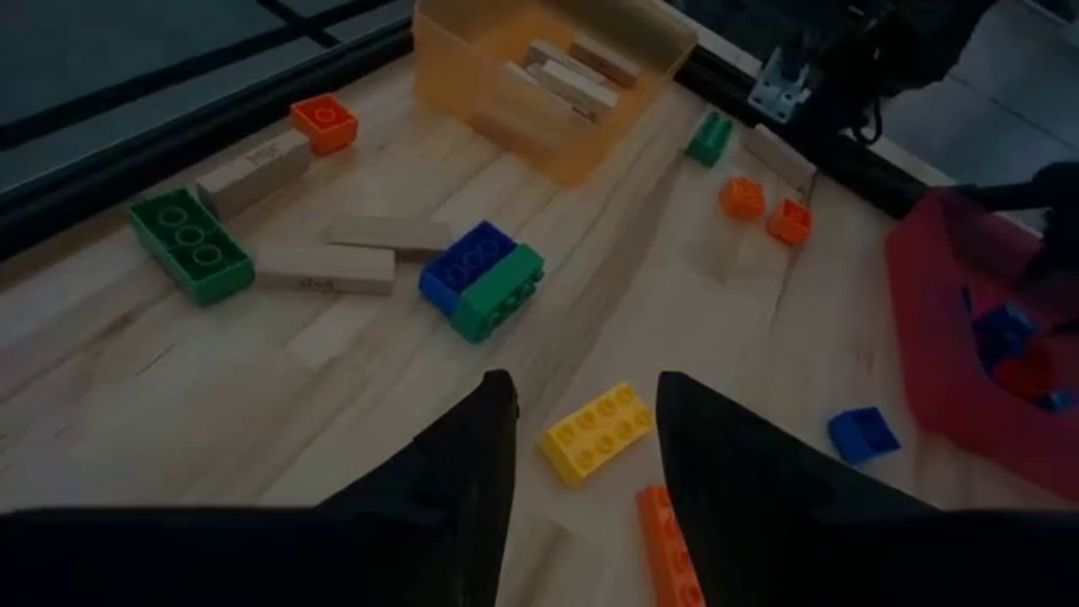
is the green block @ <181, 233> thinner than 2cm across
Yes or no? No
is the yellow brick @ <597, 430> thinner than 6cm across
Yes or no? Yes
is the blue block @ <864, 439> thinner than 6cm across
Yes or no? Yes
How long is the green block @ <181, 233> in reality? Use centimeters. 6.9cm
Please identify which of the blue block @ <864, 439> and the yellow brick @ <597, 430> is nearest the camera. The yellow brick
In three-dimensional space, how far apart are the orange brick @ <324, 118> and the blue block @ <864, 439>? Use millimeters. 429mm
